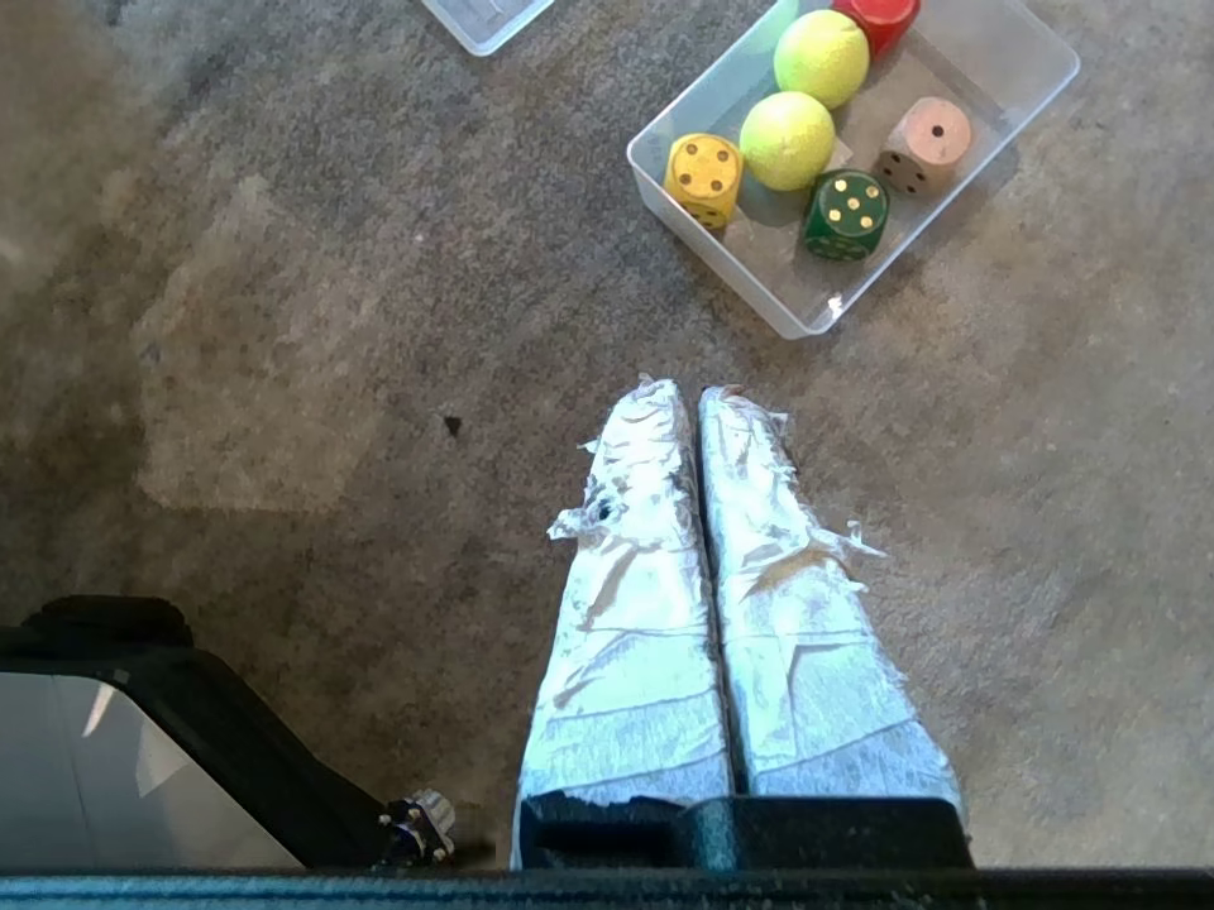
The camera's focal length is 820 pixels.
How far is it from the dark green die @ (x=845, y=225) over to the yellow die @ (x=703, y=159)? Measure in inches.
4.2 in
How wide does the dark green die @ (x=845, y=225) measure? Measure in inches.
2.0 in
how wide is the yellow die @ (x=703, y=159), more than 3 in? (Y/N)
N
At what distance from the camera does the dark green die @ (x=845, y=225) appear? Measure in inches.
21.9 in
